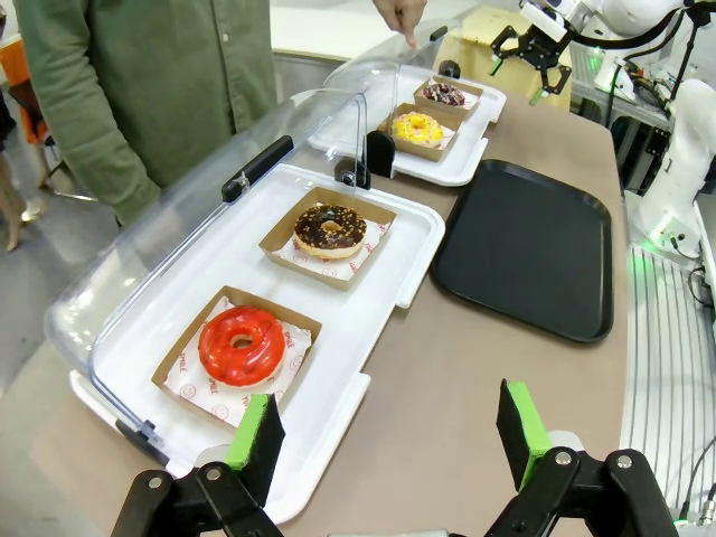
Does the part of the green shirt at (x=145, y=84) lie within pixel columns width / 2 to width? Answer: No.
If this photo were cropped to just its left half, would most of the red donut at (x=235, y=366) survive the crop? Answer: Yes.
